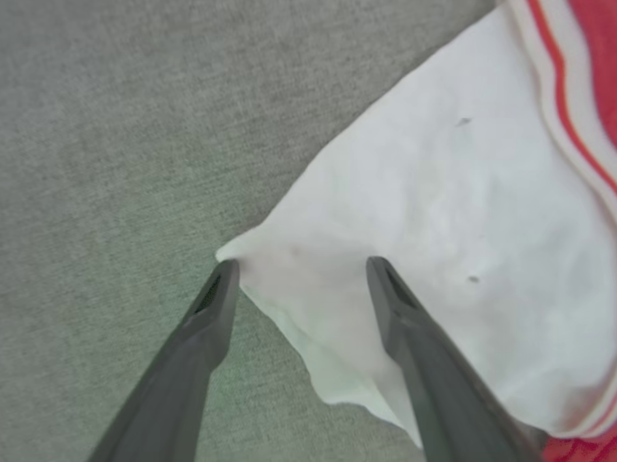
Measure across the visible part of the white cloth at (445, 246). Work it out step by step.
Real size ≈ 12.8 cm
Edges: (354, 122), (571, 418)
Size in pixels = sqrt((571 - 354)^2 + (418 - 122)^2) = 367 px
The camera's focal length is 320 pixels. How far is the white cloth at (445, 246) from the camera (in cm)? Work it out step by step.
Depth = focal length * real size / size in pixels = 320 * 12.8 / 367 = 11.2 cm
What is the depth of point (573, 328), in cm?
10.5
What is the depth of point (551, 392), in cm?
10.7
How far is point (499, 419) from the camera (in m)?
0.052
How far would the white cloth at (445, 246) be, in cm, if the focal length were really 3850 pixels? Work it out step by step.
Depth = focal length * real size / size in pixels = 3850 * 12.8 / 367 = 134.3 cm
